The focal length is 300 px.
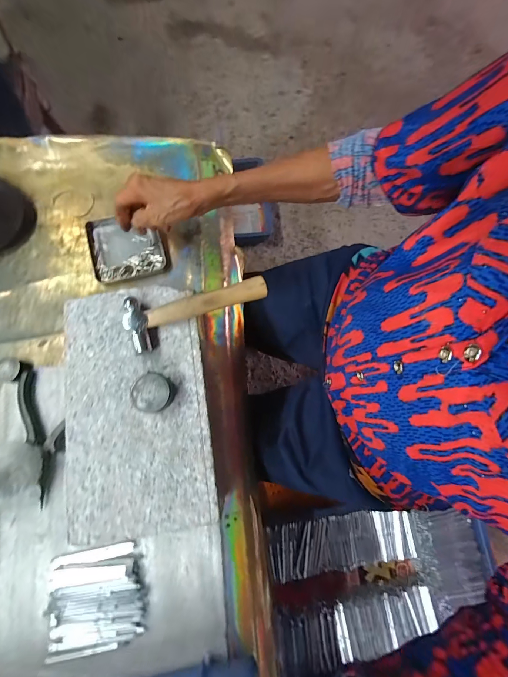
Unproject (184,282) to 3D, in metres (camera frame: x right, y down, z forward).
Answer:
(-0.099, -0.080, 0.420)

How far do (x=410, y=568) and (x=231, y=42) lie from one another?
6.138ft

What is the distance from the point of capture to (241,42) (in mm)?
1256

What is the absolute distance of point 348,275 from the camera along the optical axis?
1.452 ft

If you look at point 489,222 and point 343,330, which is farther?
point 343,330

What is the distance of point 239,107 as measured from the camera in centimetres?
118.7

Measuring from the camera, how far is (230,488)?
365 mm

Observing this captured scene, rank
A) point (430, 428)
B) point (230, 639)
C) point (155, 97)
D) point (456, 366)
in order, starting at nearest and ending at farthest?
point (456, 366) → point (430, 428) → point (230, 639) → point (155, 97)

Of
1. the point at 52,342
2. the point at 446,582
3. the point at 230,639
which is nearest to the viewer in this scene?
the point at 230,639

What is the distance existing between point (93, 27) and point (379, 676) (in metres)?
2.13

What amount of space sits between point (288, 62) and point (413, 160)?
1.40 m

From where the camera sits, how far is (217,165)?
470 mm

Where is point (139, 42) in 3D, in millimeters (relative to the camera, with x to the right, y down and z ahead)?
(-521, -1351, 1347)

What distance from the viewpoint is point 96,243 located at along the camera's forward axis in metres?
0.42

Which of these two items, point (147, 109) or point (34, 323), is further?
point (147, 109)

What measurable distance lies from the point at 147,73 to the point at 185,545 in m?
1.56

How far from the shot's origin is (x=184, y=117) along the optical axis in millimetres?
1236

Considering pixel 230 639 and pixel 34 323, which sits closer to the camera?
pixel 230 639

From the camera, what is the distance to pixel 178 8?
4.097ft

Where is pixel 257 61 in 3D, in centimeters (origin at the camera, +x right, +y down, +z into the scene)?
(1.3, -116.4, 124.1)

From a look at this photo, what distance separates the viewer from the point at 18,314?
1.302 ft

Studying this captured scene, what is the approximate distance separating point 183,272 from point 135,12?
161.4 cm

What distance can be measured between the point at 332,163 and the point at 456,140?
127 mm
